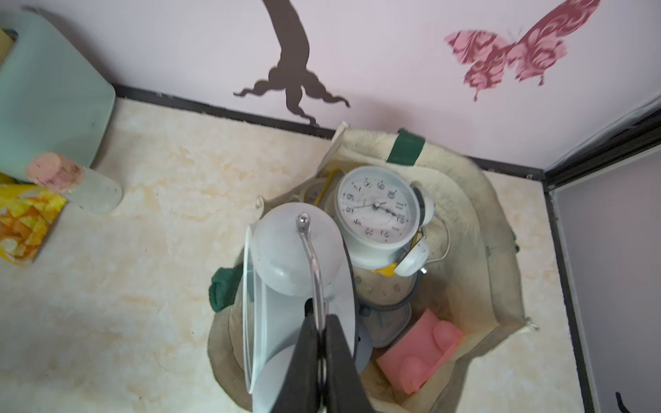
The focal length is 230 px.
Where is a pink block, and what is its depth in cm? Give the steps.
Position in the image: (419, 350)
Opposite edges: (390, 382), (450, 322)
Apparent size = sqrt((450 - 390)^2 + (382 - 322)^2) = 85 px
Physical size ≈ 11.4 cm
Distance from the camera = focal length * physical size / apparent size = 230 * 11.4 / 85 = 30.8 cm
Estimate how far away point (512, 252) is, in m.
0.227
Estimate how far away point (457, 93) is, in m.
0.420
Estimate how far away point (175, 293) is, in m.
0.387
